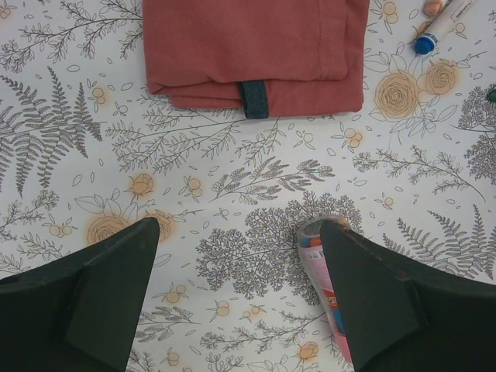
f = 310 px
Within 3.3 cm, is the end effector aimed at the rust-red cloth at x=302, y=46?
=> No.
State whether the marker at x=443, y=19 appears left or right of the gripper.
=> Right.
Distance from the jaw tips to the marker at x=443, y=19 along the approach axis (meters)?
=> 0.179 m.
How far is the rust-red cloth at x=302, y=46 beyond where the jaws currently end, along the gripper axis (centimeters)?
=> 14.7 cm.
